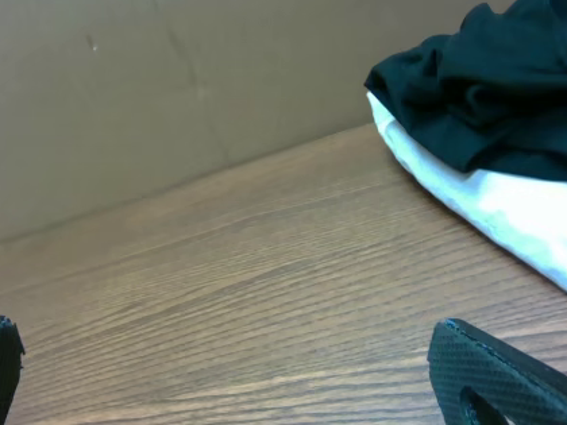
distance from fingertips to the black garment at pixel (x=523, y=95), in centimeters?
29cm
